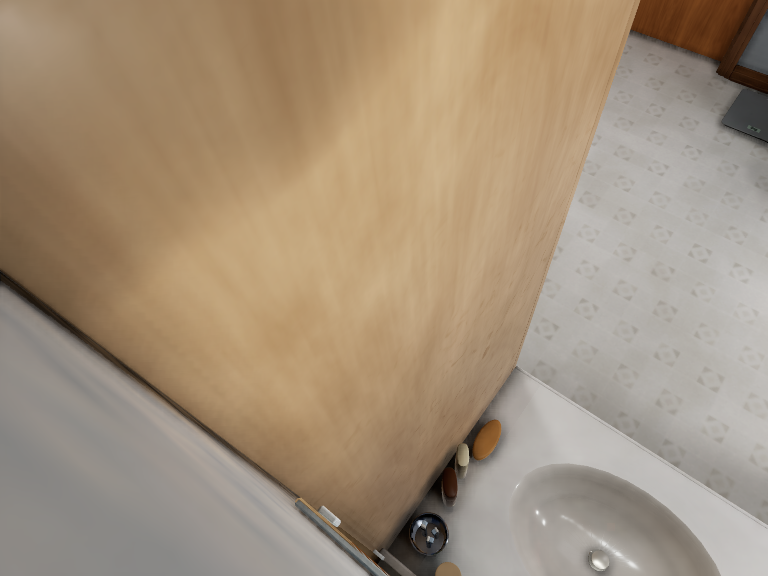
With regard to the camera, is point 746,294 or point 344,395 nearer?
point 344,395

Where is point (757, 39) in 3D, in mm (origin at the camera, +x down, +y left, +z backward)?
(-1246, -1873, -2770)

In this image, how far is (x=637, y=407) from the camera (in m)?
2.164

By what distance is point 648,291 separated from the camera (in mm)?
2406

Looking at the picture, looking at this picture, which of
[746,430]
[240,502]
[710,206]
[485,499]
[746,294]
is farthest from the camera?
[710,206]

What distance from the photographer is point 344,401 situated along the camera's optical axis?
446mm

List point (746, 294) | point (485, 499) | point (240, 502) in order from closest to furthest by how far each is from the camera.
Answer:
1. point (240, 502)
2. point (485, 499)
3. point (746, 294)

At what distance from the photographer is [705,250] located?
2482 millimetres

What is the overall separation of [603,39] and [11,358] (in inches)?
21.93

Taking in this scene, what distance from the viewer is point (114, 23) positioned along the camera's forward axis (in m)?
0.141

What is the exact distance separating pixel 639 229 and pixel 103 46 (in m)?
2.739

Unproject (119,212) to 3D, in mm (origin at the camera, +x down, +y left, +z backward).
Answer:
(-24, 83, -173)

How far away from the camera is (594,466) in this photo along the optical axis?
48.96 inches

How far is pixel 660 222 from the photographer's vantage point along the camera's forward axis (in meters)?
2.574

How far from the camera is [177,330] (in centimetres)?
22.6

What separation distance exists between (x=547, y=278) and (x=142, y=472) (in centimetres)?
252.7

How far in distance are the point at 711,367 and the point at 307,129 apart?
2435mm

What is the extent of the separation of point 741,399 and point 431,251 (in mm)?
2236

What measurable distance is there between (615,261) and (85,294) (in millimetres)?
2583

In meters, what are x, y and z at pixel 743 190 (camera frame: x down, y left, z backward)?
(-0.463, -1.709, -2.624)

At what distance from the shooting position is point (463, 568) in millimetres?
1162

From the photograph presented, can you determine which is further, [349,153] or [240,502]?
[349,153]

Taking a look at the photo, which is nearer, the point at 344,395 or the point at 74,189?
the point at 74,189
